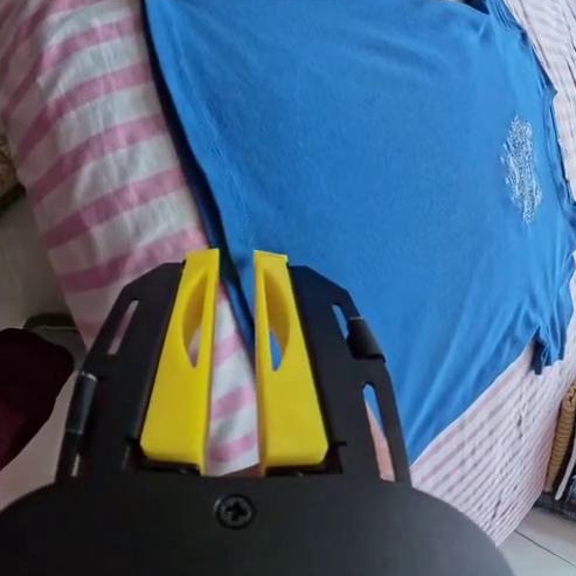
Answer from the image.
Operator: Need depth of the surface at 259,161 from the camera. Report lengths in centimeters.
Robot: Around 33.0 centimeters.
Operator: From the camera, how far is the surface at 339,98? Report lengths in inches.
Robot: Roughly 14.4 inches from the viewpoint.
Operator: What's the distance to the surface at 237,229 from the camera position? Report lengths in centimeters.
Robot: 32.4 centimeters or so.
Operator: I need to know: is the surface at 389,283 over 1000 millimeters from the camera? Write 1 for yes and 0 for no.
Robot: 0
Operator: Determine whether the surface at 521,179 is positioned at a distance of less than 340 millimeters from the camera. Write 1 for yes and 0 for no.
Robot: 0
